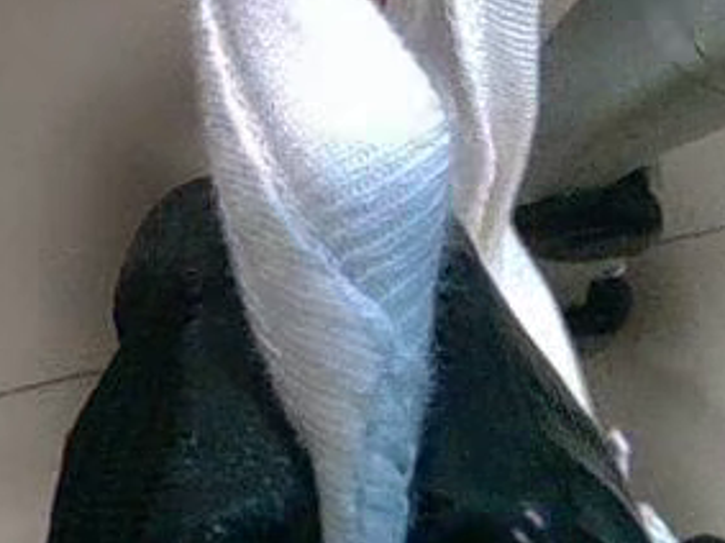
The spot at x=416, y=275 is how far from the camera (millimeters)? 62 millimeters
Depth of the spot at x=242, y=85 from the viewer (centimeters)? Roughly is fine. 6 centimeters
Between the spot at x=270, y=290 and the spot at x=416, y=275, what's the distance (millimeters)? 8 millimeters
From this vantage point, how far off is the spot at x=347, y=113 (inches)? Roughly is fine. 2 inches
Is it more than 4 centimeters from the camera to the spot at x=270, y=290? yes
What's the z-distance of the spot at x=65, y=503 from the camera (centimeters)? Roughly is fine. 6 centimeters
